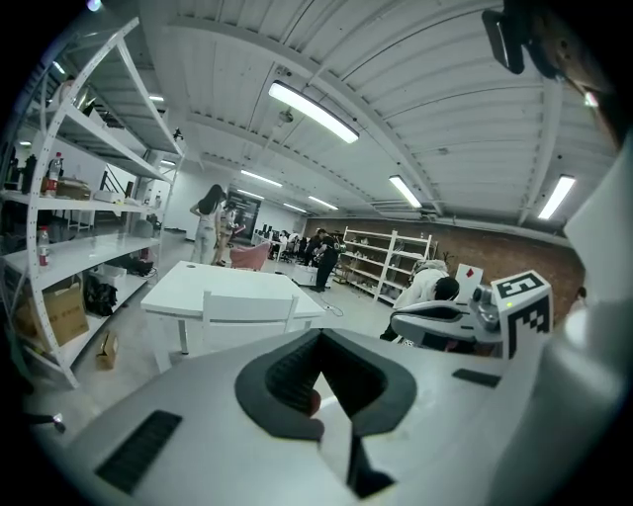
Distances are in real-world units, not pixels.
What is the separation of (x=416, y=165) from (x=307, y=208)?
364.6 cm

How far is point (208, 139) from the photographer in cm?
264.9

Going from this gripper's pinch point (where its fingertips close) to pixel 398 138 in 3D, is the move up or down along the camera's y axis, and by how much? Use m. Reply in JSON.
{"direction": "up", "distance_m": 1.706}

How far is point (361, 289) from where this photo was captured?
15.352 ft

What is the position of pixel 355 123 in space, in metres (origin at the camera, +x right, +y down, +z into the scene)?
(0.514, -1.832, 1.650)

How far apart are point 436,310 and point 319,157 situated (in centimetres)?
355.3

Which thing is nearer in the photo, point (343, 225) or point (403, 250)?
point (403, 250)

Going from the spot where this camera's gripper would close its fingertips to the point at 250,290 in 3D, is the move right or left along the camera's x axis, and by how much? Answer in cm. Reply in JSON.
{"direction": "left", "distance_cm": 39.9}

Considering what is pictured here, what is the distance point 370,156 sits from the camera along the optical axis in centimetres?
240.8

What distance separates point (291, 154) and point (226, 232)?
2.268 m

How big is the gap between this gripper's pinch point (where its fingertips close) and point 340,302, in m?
3.156

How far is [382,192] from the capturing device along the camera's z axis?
12.172 feet

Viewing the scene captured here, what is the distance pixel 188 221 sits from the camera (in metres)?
3.985

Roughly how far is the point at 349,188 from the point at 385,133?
2.302 m

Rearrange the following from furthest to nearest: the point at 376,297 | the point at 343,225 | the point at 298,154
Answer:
the point at 343,225
the point at 376,297
the point at 298,154

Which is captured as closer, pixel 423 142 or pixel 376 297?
pixel 423 142

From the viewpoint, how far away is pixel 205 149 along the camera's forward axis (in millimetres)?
3130

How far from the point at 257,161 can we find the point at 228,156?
3.175 ft

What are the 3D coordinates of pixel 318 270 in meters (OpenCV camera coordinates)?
(0.008, 0.390, 3.527)

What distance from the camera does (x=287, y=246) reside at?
5.175m

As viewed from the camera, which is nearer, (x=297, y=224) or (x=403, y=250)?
(x=403, y=250)

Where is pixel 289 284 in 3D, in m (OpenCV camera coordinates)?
(-0.218, 0.224, 1.082)

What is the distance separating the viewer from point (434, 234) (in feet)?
11.228

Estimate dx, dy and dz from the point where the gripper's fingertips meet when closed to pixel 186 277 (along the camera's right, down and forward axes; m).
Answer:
(-0.722, 0.072, 0.536)

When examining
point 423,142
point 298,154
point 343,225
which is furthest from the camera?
point 343,225

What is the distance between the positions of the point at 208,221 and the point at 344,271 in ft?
14.068

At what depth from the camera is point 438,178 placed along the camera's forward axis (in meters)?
2.191
